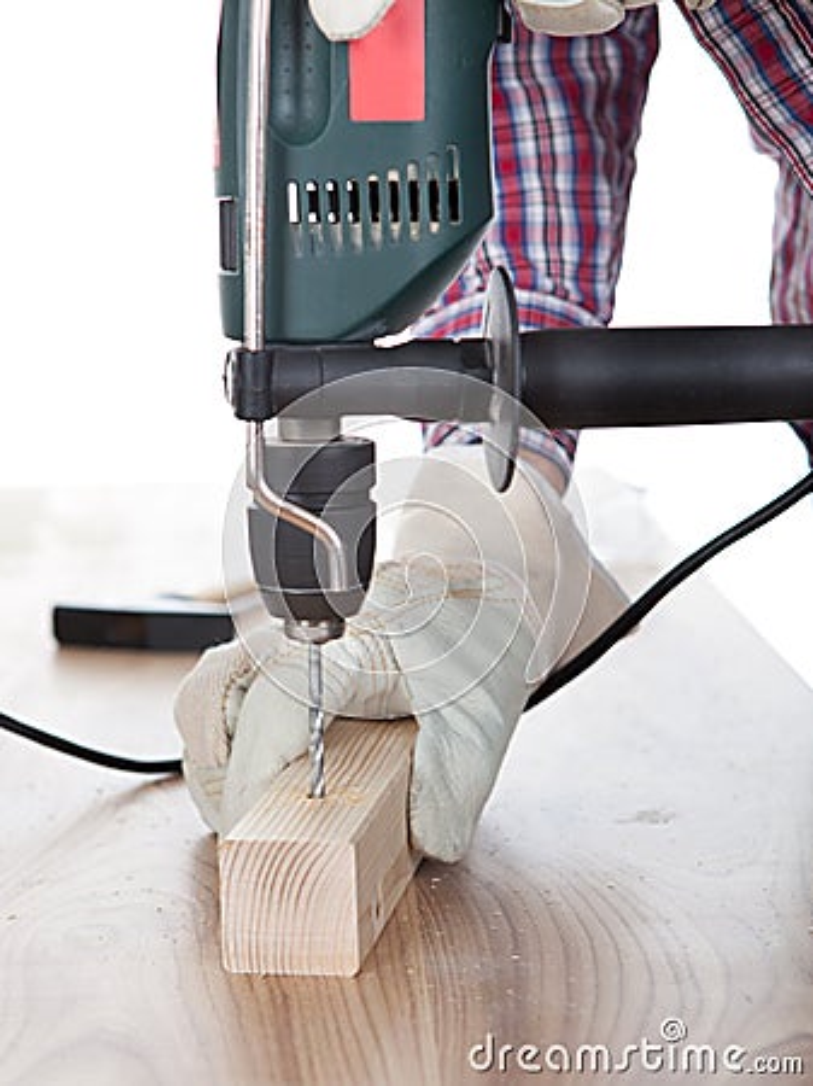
The camera is separated from the wooden block by 95 cm.
The straight-line distance between the drill chuck @ (297, 549) and the drill bit @ (317, 725) is 10 cm.
The distance between the lens and the drill bit is 100 cm.
Relative to the camera, the drill chuck sits at a depth of 92 cm.
The work glove @ (413, 650) has a depth from the camera of 102 cm.
The work glove @ (413, 650) and the wooden block @ (322, 857) sit about 9 cm from each other.
The z-distance from the camera to the point at (121, 853) is 108 cm.
